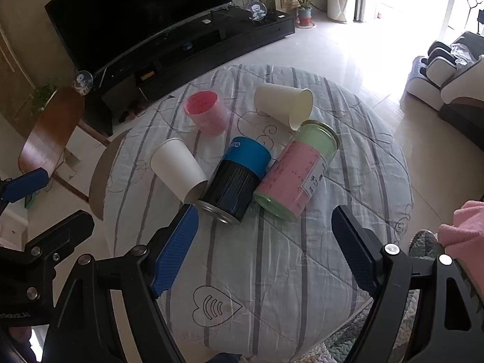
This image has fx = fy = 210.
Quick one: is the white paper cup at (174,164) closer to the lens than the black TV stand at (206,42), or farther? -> closer
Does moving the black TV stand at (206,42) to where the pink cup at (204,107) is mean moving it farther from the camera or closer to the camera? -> closer
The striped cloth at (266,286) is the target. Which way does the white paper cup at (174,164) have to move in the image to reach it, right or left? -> right
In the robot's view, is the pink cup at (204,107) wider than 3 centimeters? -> yes
